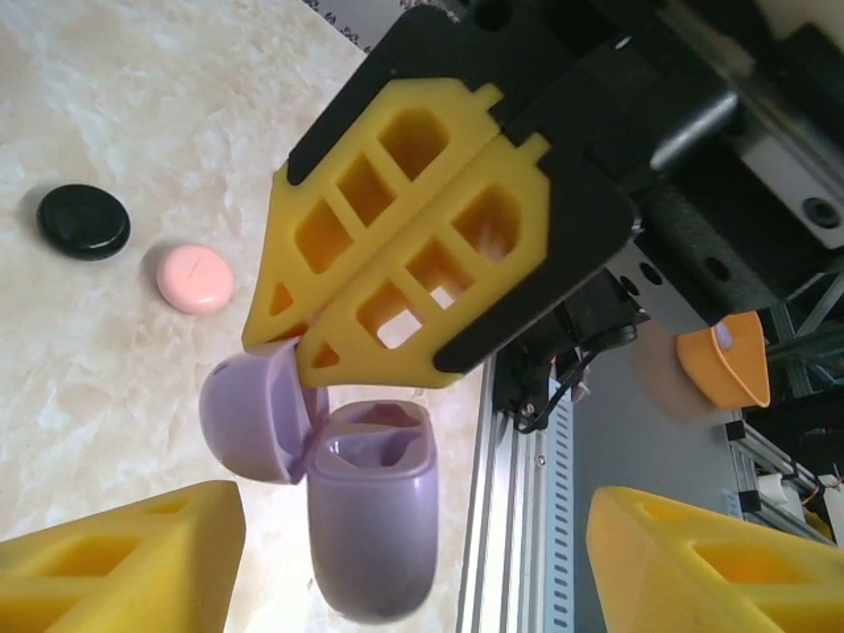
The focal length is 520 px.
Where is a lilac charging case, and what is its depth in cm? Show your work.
Position in the image: (367, 455)
Opposite edges: (257, 352), (432, 578)
Span in pixels = sqrt((432 - 257)**2 + (578 - 352)**2) = 286 px
Real span ~ 4.6 cm
Distance from the camera = focal length * real span / span in pixels = 520 * 4.6 / 286 = 8.4 cm
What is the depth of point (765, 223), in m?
0.092
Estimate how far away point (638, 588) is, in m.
0.072
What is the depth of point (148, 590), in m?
0.061
